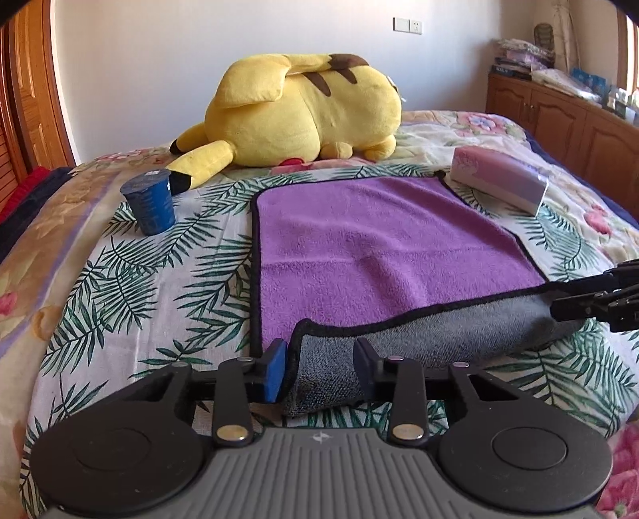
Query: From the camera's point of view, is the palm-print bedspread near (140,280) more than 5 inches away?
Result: yes
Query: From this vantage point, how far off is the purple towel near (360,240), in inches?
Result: Somewhere near 10.9 inches.
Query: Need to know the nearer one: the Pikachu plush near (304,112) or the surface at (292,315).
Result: The surface at (292,315) is closest.
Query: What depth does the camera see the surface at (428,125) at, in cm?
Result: 72.8 centimeters or so.
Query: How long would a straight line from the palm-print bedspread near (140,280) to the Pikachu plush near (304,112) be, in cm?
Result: roughly 39.0 centimeters
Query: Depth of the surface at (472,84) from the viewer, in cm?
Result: Roughly 133.9 centimeters from the viewpoint.
